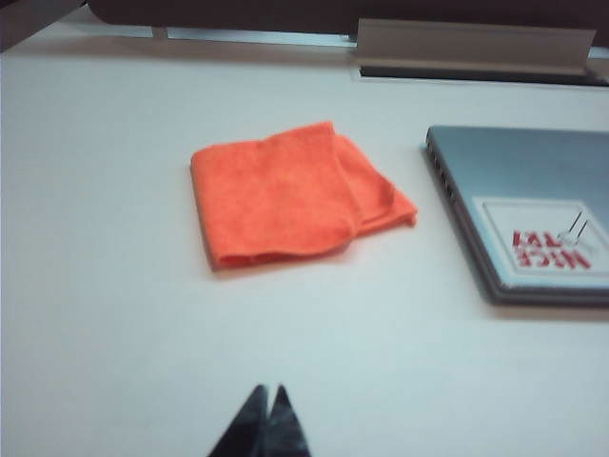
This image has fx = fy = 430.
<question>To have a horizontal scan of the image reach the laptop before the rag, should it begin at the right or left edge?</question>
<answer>right</answer>
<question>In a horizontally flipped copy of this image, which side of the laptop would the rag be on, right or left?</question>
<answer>right</answer>
